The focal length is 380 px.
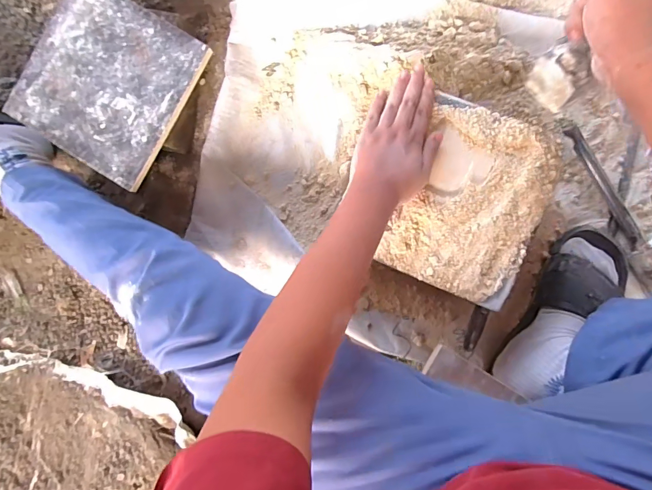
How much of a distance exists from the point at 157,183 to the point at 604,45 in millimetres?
651

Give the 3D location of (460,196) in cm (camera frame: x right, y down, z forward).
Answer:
(17.5, -6.4, 49.6)

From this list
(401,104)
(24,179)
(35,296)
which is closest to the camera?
(401,104)

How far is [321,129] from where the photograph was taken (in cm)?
63.8

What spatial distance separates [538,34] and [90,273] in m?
0.761

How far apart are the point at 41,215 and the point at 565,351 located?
754 millimetres

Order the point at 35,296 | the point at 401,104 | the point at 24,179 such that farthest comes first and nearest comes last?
the point at 35,296
the point at 24,179
the point at 401,104

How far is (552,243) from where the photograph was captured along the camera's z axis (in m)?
0.601

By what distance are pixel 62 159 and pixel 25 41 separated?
0.785ft

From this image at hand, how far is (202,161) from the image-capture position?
0.658 m

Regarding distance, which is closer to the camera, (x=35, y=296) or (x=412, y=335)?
(x=412, y=335)

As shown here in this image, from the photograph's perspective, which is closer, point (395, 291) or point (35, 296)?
point (395, 291)

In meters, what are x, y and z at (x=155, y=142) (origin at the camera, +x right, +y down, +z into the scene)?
(-0.259, -0.156, 0.569)

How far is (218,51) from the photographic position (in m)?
0.675

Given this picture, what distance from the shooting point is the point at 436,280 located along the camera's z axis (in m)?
0.502

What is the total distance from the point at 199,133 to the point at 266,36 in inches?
8.01

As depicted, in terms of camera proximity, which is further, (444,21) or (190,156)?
(190,156)

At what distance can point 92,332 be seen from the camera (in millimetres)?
706

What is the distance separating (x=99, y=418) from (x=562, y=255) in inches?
32.07

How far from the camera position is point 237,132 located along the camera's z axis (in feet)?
2.152

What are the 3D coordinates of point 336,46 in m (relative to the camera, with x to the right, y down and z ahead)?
(0.017, -0.329, 0.618)

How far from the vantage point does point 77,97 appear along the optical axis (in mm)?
581

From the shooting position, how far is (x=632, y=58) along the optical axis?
0.987 ft
